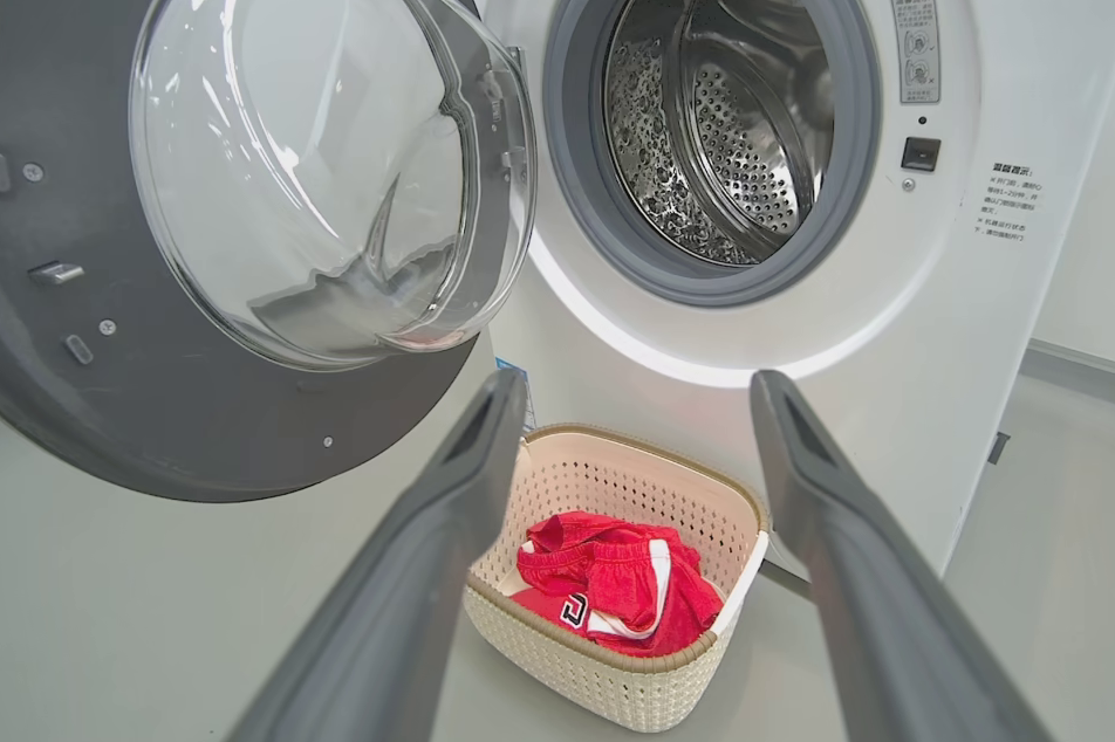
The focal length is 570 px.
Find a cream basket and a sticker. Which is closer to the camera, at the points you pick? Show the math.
Cream basket: pixel (592, 471), depth ≈ 61.5 cm
Sticker: pixel (914, 2), depth ≈ 33.8 cm
Compare the depths: 33.8 < 61.5
Closer: sticker
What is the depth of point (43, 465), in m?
0.819
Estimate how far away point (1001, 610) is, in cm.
56.7
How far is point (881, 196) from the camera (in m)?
0.394
